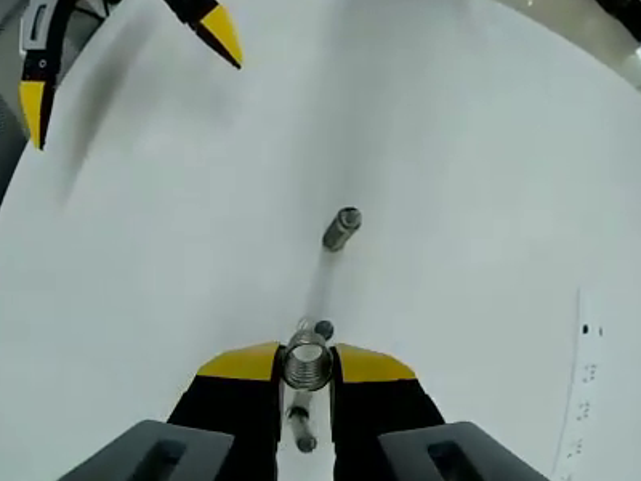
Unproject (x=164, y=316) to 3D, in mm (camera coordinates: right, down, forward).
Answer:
(-107, 55, 214)

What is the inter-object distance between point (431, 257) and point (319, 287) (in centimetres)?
9.2

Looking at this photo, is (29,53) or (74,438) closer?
(29,53)

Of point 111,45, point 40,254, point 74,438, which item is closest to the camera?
point 74,438

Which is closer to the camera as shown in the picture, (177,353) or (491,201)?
(177,353)

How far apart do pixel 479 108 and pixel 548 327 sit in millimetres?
231

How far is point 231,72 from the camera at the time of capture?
273mm

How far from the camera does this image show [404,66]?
307 millimetres

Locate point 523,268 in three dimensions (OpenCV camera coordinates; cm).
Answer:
(18.4, 3.0, 26.9)

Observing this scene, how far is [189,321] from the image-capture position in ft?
0.711

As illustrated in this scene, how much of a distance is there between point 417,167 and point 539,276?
157 millimetres

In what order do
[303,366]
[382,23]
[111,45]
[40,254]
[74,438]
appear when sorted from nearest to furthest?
[303,366]
[74,438]
[40,254]
[111,45]
[382,23]

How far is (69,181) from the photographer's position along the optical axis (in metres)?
0.223

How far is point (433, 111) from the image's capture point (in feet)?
0.972

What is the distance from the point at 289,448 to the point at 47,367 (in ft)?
0.627

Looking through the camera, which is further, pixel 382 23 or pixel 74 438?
pixel 382 23

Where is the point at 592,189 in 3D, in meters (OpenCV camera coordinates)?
(0.335, -0.048, 0.314)

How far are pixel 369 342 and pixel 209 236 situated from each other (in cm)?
13.7

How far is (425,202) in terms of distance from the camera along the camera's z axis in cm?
26.8

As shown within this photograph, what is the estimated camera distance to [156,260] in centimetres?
22.2

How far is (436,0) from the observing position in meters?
0.357

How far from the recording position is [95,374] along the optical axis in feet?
0.633

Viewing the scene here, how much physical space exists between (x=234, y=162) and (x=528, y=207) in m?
0.274
